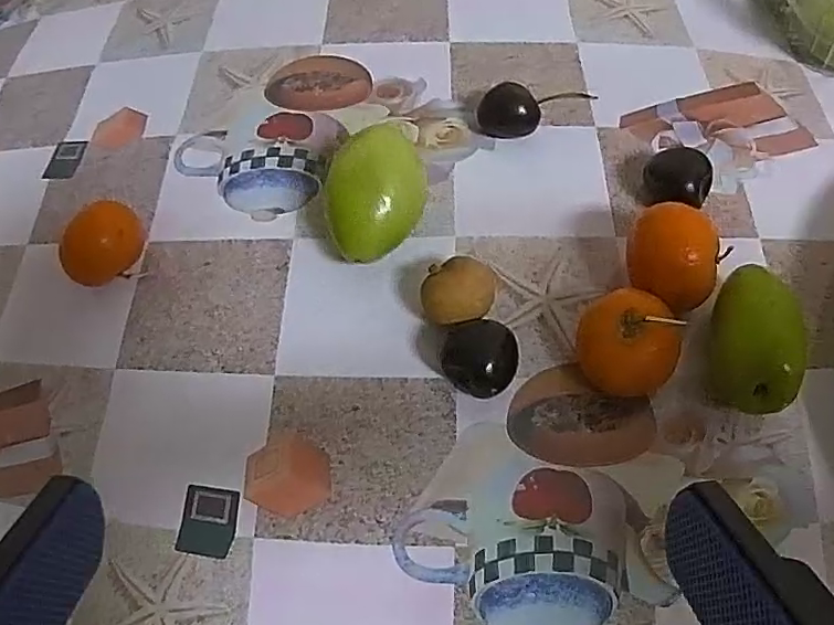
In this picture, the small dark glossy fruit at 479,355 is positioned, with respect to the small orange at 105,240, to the right.
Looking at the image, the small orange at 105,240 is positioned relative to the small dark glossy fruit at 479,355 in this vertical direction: up.
